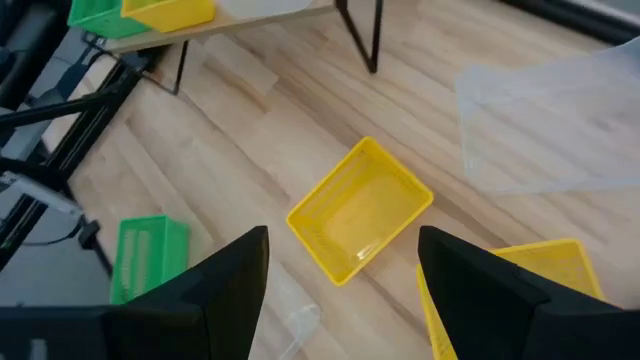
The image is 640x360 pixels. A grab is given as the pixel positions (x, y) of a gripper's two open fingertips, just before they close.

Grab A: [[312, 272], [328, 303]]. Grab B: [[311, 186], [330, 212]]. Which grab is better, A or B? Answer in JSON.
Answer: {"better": "B", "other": "misses"}

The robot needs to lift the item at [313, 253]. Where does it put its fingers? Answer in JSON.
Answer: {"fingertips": [[322, 174], [346, 198]]}

